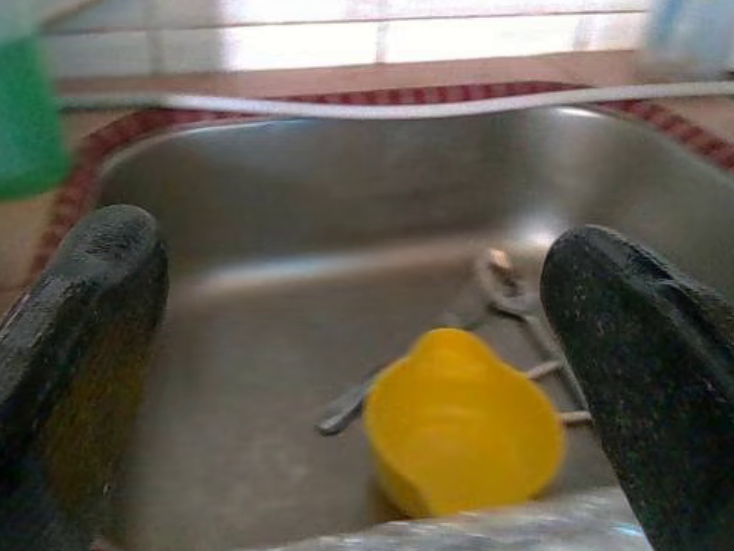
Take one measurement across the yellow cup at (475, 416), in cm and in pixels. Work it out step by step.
True size ≈ 10.7 cm
Edge pixels: (367, 436), (551, 402)
Size in the image = sqrt((551 - 367)^2 + (436 - 402)^2) = 187 px
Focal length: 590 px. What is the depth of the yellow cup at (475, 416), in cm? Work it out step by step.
Depth = focal length * true size / size in the image = 590 * 10.7 / 187 = 33.8 cm
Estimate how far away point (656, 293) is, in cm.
7.6
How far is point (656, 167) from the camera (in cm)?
42.5
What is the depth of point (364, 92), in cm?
45.6
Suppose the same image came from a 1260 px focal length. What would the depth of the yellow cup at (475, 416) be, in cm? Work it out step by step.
Depth = focal length * true size / size in the image = 1260 * 10.7 / 187 = 72.1 cm
